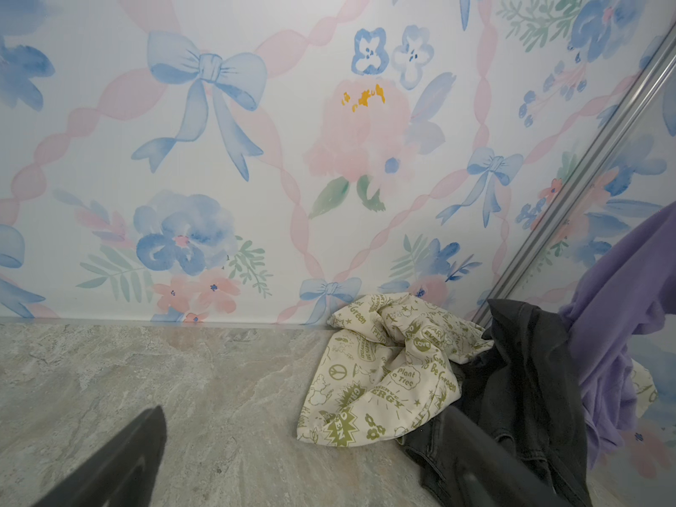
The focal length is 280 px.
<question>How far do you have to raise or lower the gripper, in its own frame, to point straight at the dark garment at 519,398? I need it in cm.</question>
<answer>23.9 centimeters down</answer>
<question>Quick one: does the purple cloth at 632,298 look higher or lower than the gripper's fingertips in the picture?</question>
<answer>higher</answer>
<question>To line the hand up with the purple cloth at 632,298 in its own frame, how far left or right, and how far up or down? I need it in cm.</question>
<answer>36.9 centimeters right and 8.7 centimeters down</answer>
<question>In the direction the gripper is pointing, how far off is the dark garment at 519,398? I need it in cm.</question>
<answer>19.9 centimeters</answer>
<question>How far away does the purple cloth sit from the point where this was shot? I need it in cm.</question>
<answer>31.2 centimeters</answer>
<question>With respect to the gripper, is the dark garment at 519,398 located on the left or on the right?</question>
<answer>right</answer>
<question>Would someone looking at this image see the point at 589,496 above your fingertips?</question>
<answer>no</answer>
